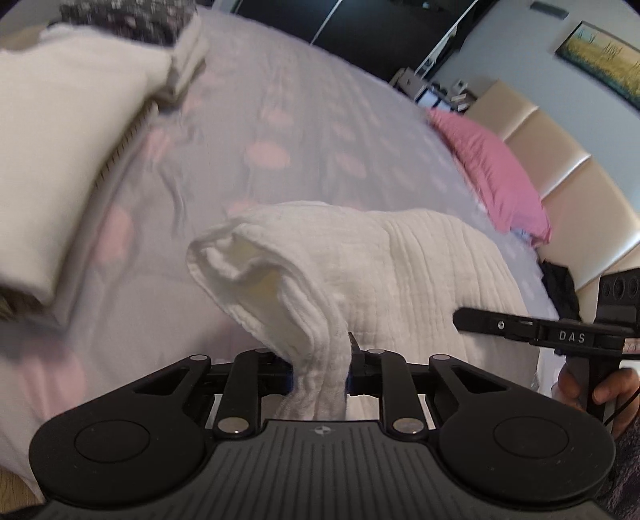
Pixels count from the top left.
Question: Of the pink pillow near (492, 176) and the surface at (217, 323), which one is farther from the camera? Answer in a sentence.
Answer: For the surface at (217, 323) versus the pink pillow near (492, 176), the deeper object is the pink pillow near (492, 176).

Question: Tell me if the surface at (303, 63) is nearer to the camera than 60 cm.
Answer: No.

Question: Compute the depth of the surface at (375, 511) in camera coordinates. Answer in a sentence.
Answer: The camera sees the surface at (375, 511) at a depth of 3.8 cm.

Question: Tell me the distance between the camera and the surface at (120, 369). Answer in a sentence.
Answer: The surface at (120, 369) sits 18.3 cm from the camera.

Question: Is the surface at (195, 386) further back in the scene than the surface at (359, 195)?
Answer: No.

